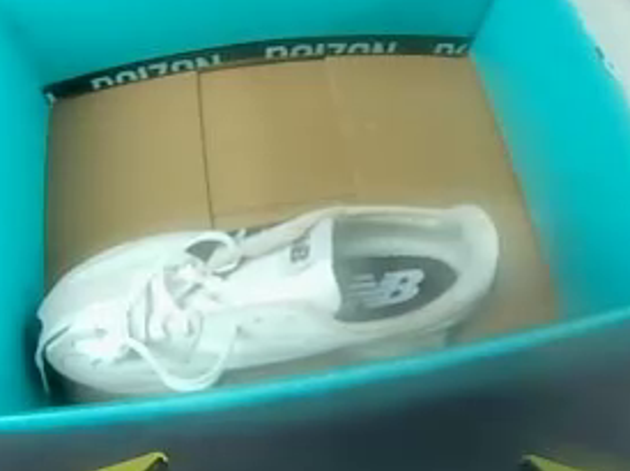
1. Which thirds line could the teal shoebox at (194, 1) reach without crossing the centre of the frame: right or left?
Left
2. A graduated filter darkens the photo progressively toward its bottom edge. Which of the teal shoebox at (194, 1) or the shoe at (173, 311) gets darkened more?
The shoe
